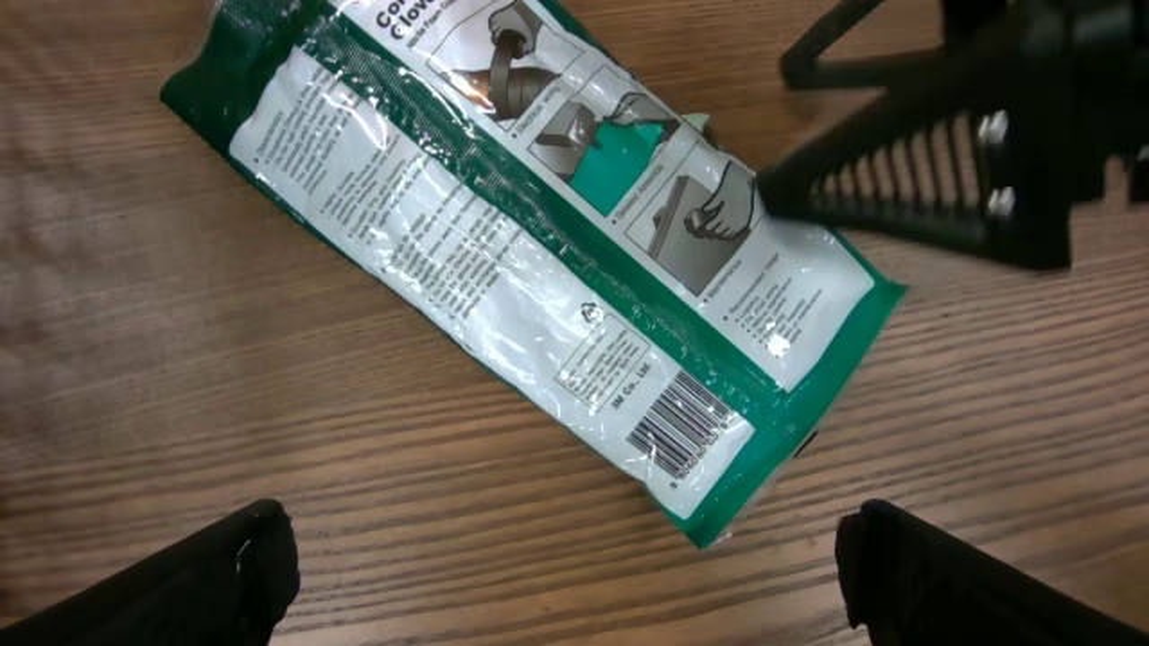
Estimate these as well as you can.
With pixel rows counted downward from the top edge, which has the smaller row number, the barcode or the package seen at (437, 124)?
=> the package
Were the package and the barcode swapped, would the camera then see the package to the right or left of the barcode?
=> right
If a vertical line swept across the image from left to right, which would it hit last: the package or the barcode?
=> the barcode
